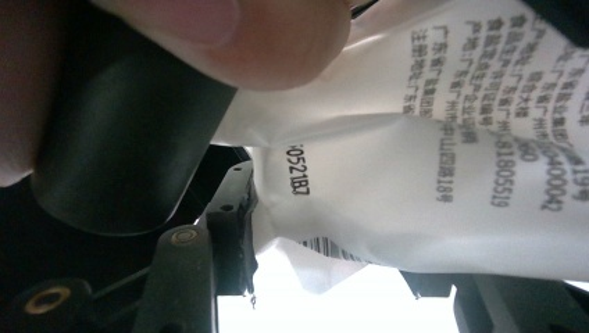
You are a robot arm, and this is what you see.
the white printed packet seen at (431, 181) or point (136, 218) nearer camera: white printed packet seen at (431, 181)
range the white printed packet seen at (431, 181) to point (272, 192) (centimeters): 3.6
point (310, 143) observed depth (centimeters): 6.7
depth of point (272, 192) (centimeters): 7.5
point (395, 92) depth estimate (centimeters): 5.4
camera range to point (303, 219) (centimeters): 7.4
